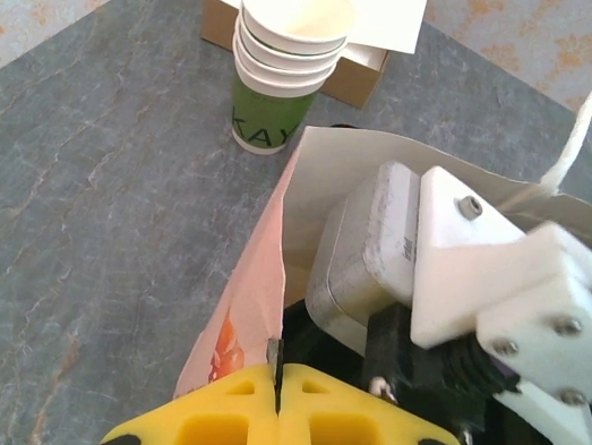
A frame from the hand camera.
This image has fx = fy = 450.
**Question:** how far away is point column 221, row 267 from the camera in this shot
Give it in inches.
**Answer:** 15.1 inches

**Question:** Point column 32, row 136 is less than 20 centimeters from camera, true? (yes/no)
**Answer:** No

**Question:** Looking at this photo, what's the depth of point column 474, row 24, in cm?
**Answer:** 65.7 centimeters

